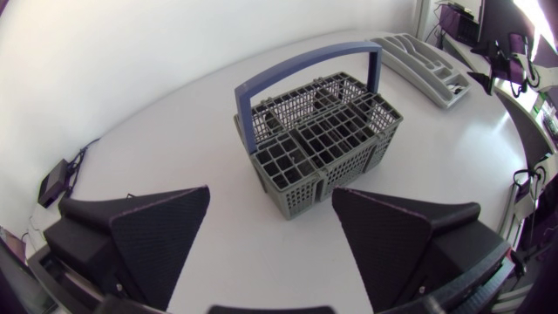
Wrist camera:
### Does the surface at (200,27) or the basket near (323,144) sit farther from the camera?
The surface at (200,27).

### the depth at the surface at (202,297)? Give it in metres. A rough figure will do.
~0.23 m.

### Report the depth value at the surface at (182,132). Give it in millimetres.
~471 mm.

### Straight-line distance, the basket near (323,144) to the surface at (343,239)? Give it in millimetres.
~158 mm.

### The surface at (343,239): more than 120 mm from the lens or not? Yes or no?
Yes.

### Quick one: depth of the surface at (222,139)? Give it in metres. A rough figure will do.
~0.43 m.

